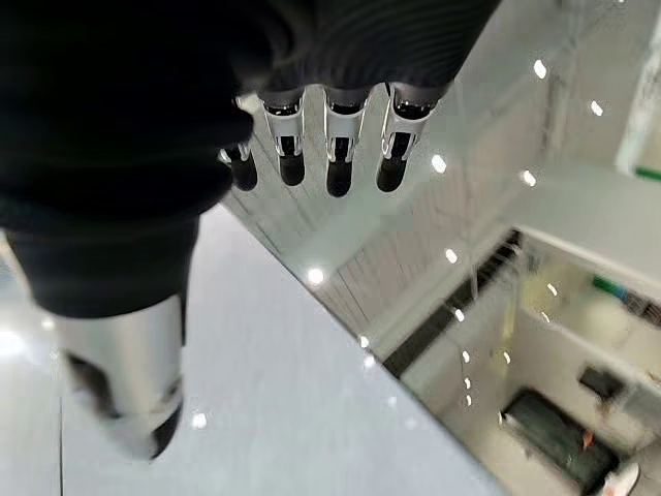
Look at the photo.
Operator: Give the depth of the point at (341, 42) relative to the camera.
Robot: 6.4 cm
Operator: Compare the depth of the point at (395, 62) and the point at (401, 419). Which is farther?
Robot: The point at (401, 419)
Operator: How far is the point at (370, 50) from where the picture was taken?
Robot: 6.6 cm
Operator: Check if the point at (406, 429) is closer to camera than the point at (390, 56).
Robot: No
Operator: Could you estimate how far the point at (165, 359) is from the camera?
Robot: 6.7 cm
